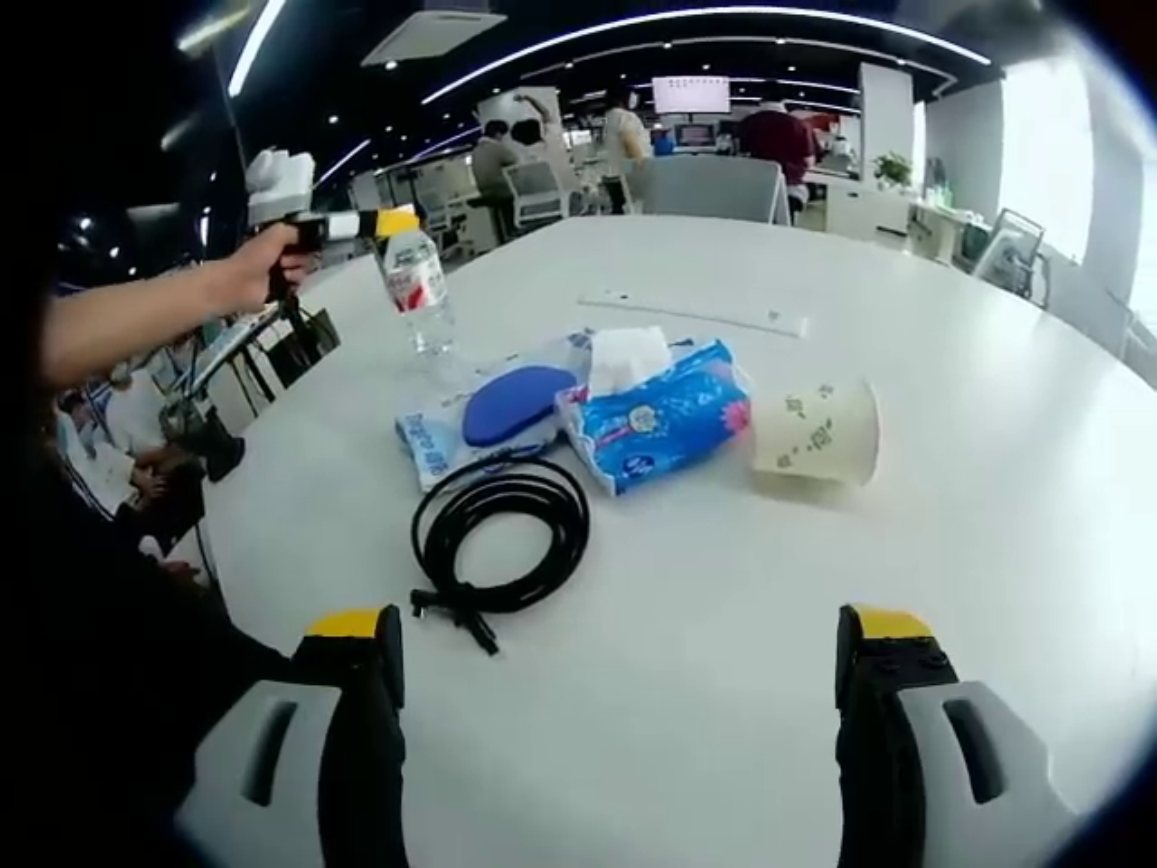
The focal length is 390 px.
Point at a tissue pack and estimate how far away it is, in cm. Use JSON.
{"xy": [644, 433], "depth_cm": 26.5}
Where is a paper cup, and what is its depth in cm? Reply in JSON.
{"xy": [818, 433], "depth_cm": 21.1}
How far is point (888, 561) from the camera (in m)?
0.191
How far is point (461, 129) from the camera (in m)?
3.883
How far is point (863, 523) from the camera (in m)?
0.215
